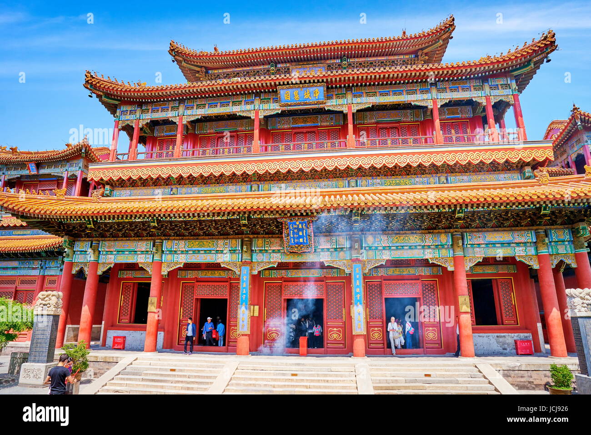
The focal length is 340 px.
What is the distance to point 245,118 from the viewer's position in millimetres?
16094

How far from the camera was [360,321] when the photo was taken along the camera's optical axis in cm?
1102

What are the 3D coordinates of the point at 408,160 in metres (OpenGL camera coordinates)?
(4.44, 2.25, -13.24)

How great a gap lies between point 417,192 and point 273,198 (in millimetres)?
5245

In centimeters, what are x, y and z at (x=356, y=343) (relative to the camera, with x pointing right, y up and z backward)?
(199, -410, -1092)

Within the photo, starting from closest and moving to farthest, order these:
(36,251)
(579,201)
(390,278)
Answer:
1. (579,201)
2. (390,278)
3. (36,251)

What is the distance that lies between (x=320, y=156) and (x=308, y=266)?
14.8 feet

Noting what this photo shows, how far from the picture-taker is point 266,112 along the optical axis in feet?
49.2

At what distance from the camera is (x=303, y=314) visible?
13.6 metres

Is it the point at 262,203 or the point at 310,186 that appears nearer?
the point at 262,203

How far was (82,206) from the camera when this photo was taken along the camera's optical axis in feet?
40.1

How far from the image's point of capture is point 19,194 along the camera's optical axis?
11688mm

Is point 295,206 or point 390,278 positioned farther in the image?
point 390,278

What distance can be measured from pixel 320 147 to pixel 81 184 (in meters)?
15.2

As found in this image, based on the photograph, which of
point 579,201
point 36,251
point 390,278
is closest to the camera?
point 579,201

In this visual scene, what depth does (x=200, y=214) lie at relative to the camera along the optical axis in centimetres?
1087

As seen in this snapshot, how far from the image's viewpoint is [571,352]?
11.3 meters

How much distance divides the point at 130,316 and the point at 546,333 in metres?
17.5

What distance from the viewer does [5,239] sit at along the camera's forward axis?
18.0 meters

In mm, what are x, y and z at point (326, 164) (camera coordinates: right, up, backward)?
(1259, 2141, -13555)

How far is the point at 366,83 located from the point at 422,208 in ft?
23.8

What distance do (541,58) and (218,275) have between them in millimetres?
15406
